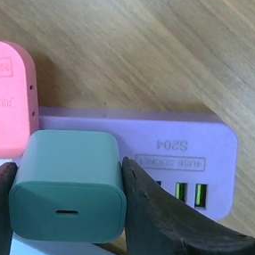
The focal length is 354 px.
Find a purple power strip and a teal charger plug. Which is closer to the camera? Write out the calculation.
Purple power strip: pixel (169, 147), depth ~ 16.5 cm
Teal charger plug: pixel (67, 192), depth ~ 12.2 cm
Depths: 12.2 < 16.5
Answer: teal charger plug
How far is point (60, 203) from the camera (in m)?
0.124
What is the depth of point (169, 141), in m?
0.164
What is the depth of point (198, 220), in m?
0.084
